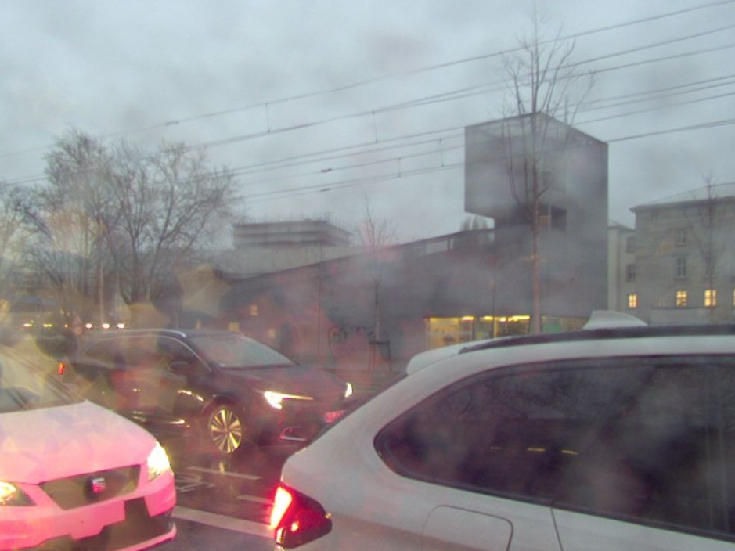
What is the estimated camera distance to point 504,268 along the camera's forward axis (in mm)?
44293

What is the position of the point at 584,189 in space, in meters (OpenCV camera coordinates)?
(12.92, -4.93, 48.20)

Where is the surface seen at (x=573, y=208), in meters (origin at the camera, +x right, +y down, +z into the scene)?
(11.90, -3.75, 46.78)

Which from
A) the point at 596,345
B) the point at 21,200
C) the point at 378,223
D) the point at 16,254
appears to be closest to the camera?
the point at 596,345

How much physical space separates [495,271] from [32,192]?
3910 cm

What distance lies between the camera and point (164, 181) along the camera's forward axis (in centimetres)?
7676

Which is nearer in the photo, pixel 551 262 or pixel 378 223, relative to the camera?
pixel 378 223

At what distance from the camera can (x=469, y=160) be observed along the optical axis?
152 feet

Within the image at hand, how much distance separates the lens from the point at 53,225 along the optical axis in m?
65.1

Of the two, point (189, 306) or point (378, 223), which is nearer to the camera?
point (378, 223)

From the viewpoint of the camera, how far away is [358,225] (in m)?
26.3

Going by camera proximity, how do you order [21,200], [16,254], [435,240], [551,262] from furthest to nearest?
[21,200], [16,254], [435,240], [551,262]

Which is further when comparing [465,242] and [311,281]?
[311,281]

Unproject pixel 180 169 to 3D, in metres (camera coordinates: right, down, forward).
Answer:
(-19.03, -10.45, 78.85)

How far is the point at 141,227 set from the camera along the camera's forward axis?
70362 millimetres

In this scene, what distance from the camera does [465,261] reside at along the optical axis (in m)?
45.9

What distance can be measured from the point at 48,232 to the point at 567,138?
60.3 m

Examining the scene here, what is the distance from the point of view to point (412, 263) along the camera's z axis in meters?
48.3

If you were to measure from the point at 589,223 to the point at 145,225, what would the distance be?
1648 inches

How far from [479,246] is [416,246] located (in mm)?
4347

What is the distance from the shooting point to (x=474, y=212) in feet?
150

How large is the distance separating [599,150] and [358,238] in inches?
1126

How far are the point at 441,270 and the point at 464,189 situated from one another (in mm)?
4758
